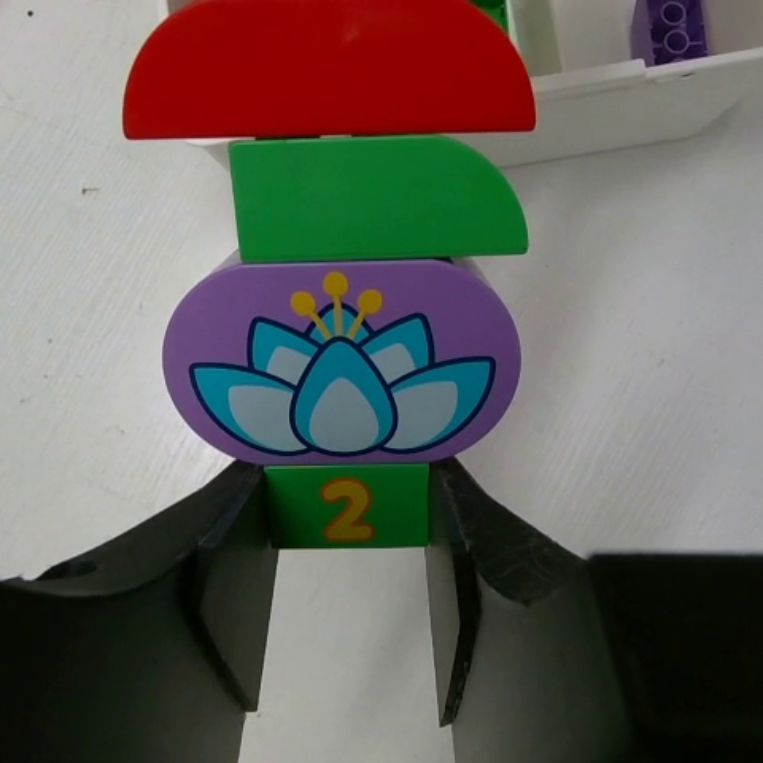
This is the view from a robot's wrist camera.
What is the maximum extent of the curved green lego? I need it in cm. Number only.

4.5

is the curved green lego thinner than 0.8cm across
True or false?

false

I want to know how far the flower located at (340, 390) is from the green brick located at (321, 507). I need it in cm. Number only.

2.8

In this image, which is closer: the curved green lego or the green brick located at (321, 507)?

curved green lego

